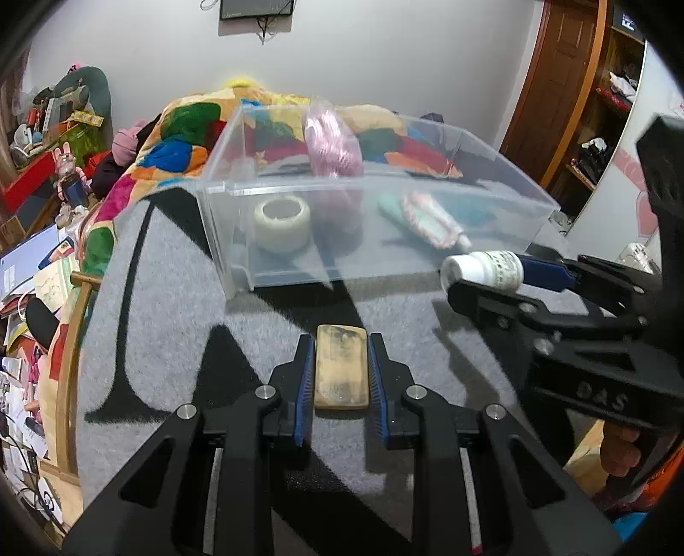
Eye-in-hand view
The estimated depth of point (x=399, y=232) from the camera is 15 cm.
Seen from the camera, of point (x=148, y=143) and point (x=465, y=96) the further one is point (x=465, y=96).
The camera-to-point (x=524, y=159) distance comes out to 170 cm.
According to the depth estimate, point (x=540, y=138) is 147 cm from the camera.
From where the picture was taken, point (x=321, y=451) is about 10 cm away.
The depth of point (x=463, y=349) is 15 cm.
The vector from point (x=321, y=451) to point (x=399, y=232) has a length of 12 cm.
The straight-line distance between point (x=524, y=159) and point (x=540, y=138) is 27 cm.
